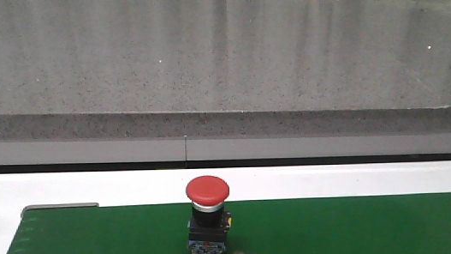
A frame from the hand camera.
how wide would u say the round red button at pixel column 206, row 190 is That'd be about 3.7 centimetres.
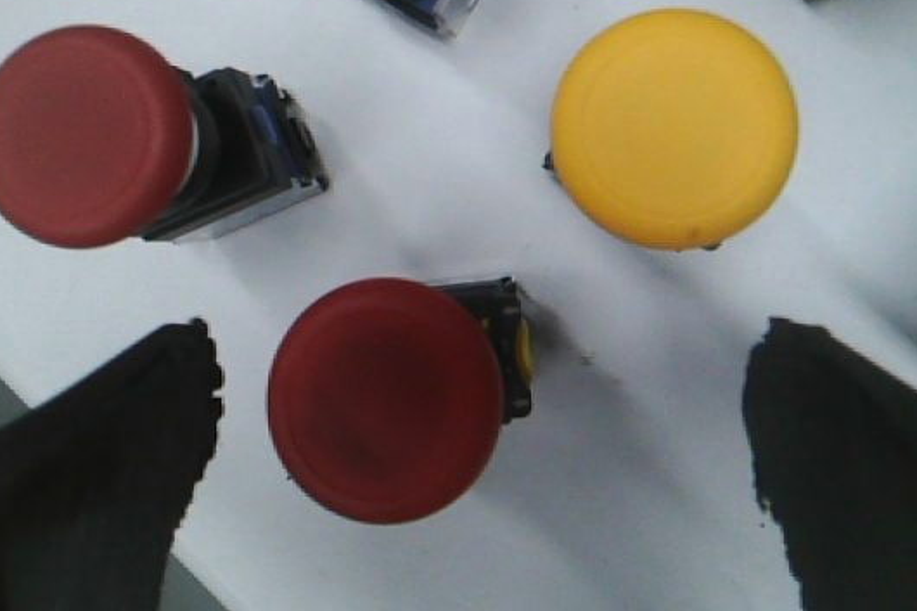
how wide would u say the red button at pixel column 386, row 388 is That'd be about 3.7 centimetres.
